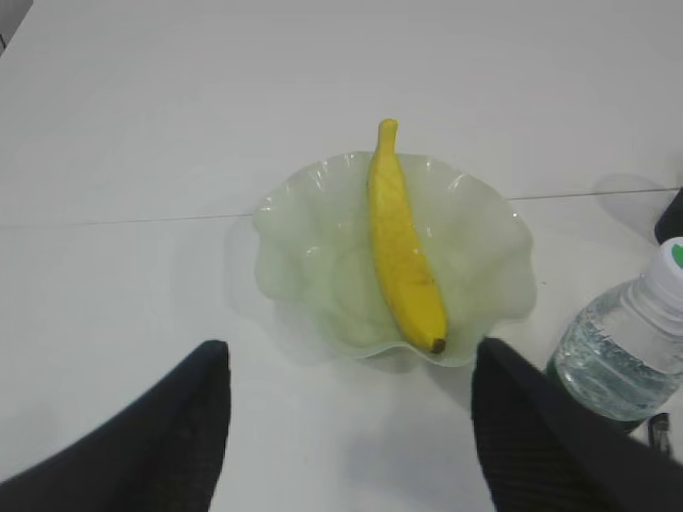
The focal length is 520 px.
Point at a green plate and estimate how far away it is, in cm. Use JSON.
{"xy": [492, 244], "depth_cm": 43.1}
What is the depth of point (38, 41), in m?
0.69
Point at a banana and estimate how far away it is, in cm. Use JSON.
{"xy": [403, 244], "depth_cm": 42.6}
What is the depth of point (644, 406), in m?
0.27
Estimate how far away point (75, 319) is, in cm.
40.2
